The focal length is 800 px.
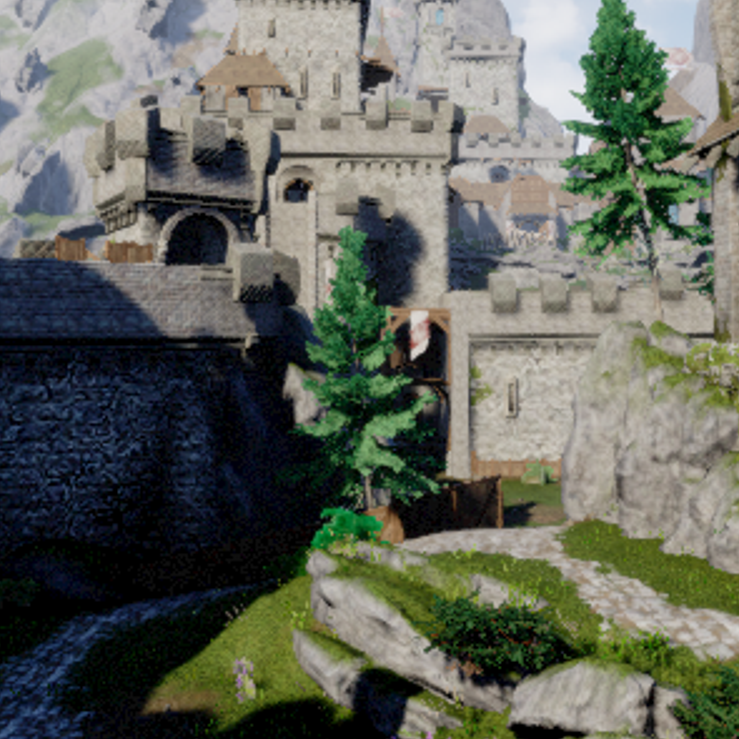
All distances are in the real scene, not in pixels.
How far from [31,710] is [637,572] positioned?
13.7 meters

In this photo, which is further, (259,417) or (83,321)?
(259,417)

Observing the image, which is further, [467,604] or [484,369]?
[484,369]

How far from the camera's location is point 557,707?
1298 centimetres

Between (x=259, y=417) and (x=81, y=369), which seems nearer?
(x=81, y=369)

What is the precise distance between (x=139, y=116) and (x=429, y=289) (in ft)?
84.0

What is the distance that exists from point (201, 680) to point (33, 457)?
1113 centimetres

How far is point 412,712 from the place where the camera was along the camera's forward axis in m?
15.4

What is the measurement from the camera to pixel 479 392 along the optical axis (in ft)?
155

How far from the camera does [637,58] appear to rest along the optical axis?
87.6 feet

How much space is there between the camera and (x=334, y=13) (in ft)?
209

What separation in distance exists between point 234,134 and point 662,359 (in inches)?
858

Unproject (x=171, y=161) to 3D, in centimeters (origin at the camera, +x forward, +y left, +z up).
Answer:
(3251, 804, 863)

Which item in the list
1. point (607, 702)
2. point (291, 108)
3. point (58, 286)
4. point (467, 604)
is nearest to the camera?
point (607, 702)

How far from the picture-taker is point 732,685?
1317 cm

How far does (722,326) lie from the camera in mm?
22388

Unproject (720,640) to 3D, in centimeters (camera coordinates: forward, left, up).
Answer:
(1445, -624, -471)

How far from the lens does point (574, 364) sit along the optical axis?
4731 centimetres

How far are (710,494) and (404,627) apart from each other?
8.62 meters

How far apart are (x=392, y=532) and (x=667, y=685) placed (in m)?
14.1

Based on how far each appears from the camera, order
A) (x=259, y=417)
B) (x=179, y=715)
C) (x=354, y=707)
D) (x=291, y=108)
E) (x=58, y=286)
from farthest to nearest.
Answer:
(x=291, y=108) → (x=259, y=417) → (x=58, y=286) → (x=179, y=715) → (x=354, y=707)

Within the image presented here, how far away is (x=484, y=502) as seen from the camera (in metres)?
30.4

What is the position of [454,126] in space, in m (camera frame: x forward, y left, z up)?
(51.69, -5.73, 16.27)
